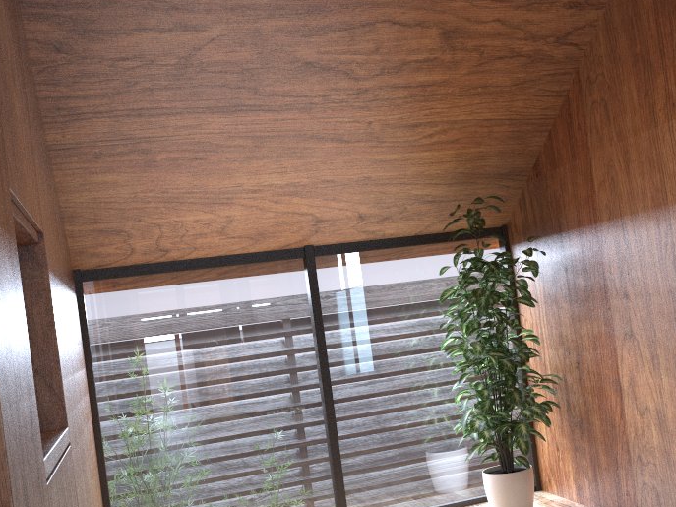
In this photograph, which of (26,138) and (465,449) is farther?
(465,449)

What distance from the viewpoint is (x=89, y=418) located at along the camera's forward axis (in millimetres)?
4160

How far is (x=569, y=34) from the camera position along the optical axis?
3913 millimetres

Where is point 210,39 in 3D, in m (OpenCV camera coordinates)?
(-0.49, -0.83, 3.51)

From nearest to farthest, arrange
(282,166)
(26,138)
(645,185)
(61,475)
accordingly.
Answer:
1. (61,475)
2. (26,138)
3. (645,185)
4. (282,166)

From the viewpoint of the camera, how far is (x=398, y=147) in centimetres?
427

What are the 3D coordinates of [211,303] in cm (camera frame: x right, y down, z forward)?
(-66, 27, 465)

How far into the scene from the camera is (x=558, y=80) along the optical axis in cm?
414

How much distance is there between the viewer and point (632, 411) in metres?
3.91

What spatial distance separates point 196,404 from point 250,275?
2.40 feet

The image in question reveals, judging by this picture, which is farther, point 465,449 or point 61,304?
point 465,449

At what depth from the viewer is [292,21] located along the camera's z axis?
3.53 metres

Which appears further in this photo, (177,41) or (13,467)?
(177,41)

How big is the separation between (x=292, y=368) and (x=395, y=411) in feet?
2.05

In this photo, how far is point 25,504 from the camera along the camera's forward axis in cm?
168

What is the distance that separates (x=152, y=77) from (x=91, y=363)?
1.59m

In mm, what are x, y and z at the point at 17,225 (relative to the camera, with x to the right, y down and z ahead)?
(-880, -73, 2501)

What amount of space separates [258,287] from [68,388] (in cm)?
169

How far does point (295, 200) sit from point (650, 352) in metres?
1.87

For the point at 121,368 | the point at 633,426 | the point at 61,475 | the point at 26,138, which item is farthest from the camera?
the point at 121,368

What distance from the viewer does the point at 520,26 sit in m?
3.81

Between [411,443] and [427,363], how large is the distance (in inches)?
17.9

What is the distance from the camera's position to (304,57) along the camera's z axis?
369 cm
